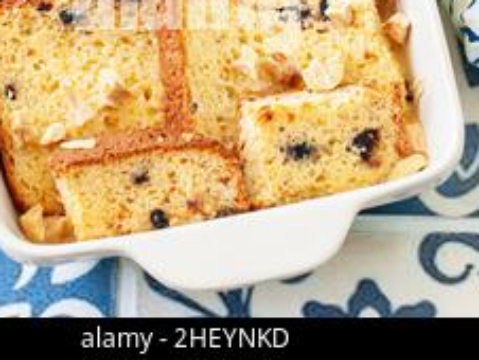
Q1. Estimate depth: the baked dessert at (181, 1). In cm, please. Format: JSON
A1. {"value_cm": 87.0}

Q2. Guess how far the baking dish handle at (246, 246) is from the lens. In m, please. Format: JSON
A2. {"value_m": 0.817}

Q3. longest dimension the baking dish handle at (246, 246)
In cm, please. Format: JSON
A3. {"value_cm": 7.9}

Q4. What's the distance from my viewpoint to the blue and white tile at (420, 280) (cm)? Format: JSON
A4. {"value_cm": 88.6}

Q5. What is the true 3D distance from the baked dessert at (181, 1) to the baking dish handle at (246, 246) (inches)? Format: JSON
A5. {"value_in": 4.3}

